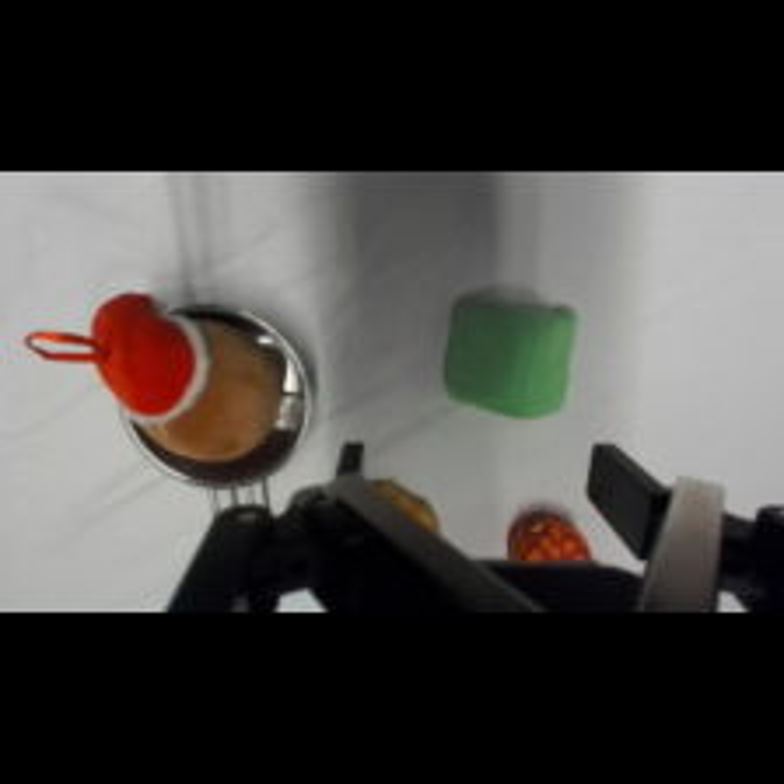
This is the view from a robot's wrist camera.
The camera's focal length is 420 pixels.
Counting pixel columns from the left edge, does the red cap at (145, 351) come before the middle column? Yes.
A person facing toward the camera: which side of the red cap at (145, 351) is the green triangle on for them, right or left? Left.
